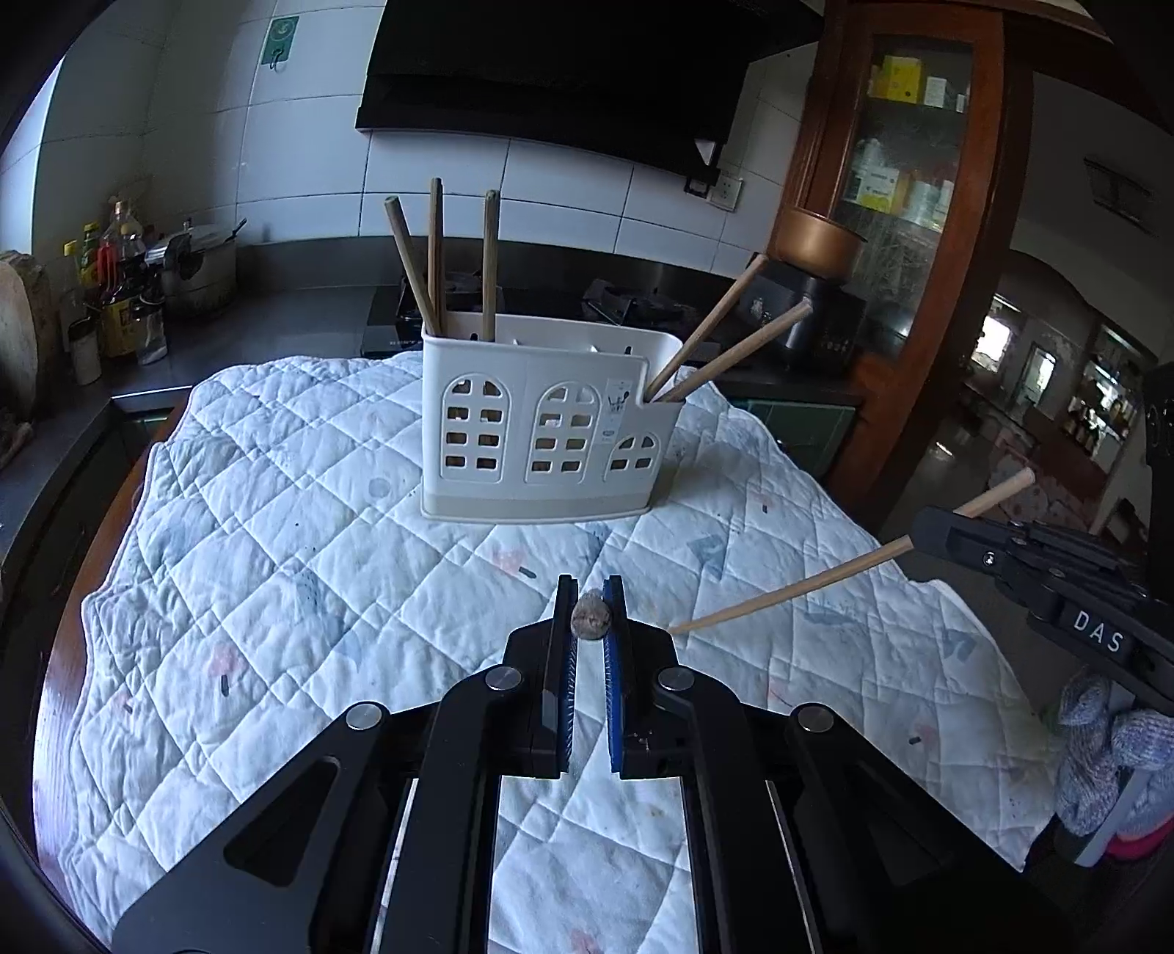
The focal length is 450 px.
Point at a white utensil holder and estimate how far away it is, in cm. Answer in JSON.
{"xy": [540, 428], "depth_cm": 30.4}
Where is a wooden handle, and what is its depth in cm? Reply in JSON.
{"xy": [719, 310], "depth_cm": 25.5}
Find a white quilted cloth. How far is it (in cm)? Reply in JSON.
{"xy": [283, 584], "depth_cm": 24.3}
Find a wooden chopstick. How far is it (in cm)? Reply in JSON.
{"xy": [792, 316], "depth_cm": 27.3}
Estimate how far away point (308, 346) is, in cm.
59.0
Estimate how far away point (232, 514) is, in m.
0.28
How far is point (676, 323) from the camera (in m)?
0.95
